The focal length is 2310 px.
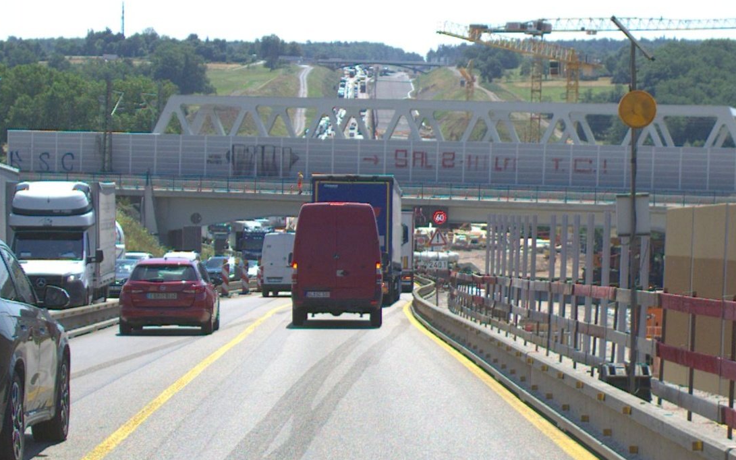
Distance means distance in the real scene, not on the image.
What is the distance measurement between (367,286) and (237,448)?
3079cm

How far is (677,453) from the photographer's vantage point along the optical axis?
14.7 meters

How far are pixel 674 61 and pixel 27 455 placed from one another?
27.4 ft

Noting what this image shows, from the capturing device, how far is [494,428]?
20.2m

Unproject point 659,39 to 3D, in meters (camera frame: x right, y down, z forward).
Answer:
(2.64, -1.72, 21.00)

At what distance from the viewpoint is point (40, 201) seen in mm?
56585

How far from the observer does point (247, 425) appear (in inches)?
787

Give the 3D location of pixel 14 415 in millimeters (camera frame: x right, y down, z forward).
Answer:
(-2219, 1155, 14488)

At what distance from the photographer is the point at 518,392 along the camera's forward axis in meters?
25.4

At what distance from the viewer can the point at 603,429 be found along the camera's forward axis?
1844 centimetres

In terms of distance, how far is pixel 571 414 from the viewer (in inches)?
815

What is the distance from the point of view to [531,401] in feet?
77.9

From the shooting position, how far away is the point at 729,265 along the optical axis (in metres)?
53.8

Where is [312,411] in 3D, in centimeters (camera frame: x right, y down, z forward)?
(-52, 170, 2177)
